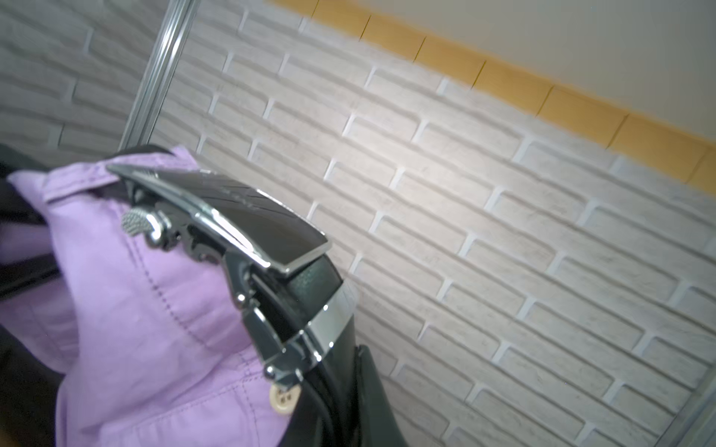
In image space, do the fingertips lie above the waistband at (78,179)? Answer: No
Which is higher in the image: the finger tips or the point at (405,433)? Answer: The finger tips
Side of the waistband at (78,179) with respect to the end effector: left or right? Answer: Left
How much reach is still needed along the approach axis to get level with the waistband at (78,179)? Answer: 0.036 m
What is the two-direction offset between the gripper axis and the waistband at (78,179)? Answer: Left by 0.115 m; up by 0.055 m
